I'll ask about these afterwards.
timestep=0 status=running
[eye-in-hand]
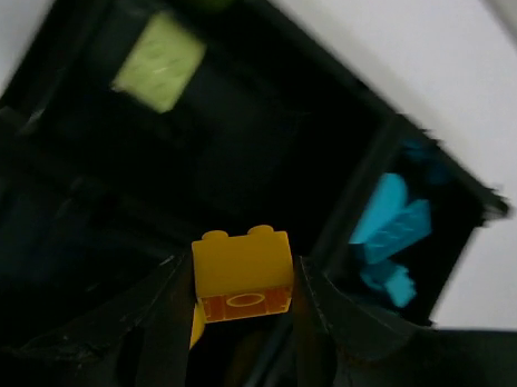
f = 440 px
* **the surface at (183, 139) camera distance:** 27.7 centimeters
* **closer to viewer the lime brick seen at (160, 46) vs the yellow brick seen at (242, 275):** The yellow brick
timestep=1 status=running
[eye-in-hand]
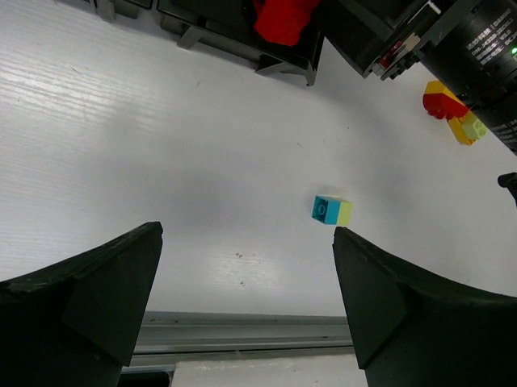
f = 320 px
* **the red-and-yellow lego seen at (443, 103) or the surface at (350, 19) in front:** The surface at (350, 19)
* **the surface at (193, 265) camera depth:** 38.7 centimeters
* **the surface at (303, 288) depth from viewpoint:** 46.1 centimeters
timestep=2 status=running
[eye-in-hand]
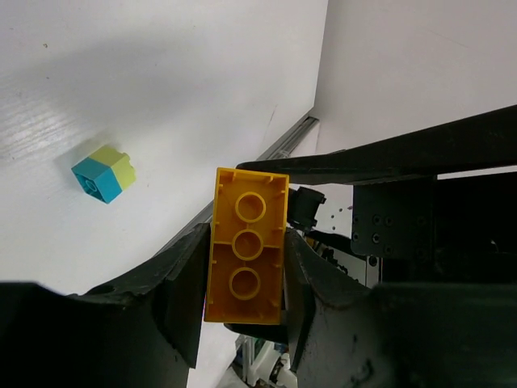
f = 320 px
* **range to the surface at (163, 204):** 41.8 centimeters
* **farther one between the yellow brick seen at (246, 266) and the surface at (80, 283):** The surface at (80, 283)
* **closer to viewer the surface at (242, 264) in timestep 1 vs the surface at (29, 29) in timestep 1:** The surface at (29, 29) in timestep 1
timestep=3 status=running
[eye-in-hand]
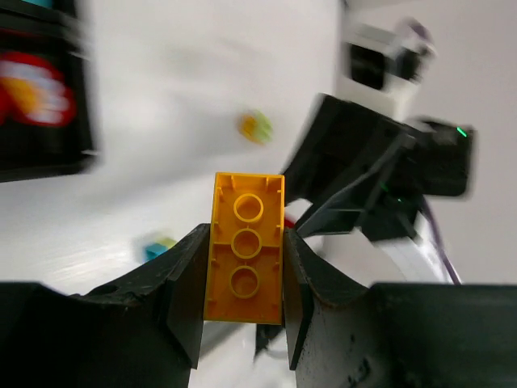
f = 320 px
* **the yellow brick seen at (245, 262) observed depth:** 13.3 centimeters
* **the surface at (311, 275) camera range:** 8.7 centimeters
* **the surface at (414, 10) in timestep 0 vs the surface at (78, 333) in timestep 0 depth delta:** 26.6 centimeters
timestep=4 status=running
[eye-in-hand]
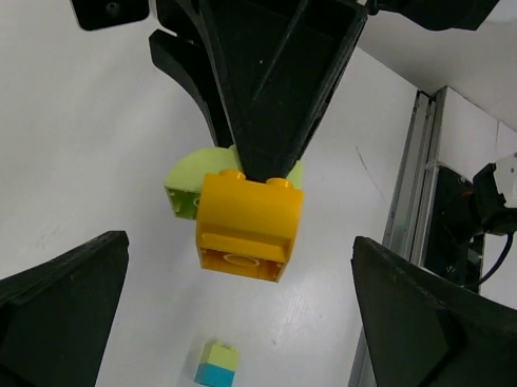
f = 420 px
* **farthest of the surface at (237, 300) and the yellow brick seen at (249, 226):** The surface at (237, 300)
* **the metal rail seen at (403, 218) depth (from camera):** 64.5 centimeters
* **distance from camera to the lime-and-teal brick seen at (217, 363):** 41.9 centimeters
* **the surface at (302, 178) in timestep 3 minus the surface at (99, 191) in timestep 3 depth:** -7.9 centimeters
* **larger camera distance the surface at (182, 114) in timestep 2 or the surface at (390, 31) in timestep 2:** The surface at (390, 31) in timestep 2
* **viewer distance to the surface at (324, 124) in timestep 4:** 65.2 centimeters
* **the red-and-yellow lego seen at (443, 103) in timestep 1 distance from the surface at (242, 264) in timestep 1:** 36.0 centimeters
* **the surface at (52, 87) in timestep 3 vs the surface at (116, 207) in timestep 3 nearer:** The surface at (52, 87) in timestep 3
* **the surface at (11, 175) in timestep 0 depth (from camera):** 20.1 centimeters
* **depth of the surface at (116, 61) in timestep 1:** 30.8 centimeters
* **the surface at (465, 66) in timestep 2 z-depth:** 63.0 centimeters
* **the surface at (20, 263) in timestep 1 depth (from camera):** 31.4 centimeters
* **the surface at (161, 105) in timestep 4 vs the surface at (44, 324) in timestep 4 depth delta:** 45.4 centimeters
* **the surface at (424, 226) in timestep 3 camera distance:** 37.9 centimeters
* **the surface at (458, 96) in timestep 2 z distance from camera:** 66.6 centimeters
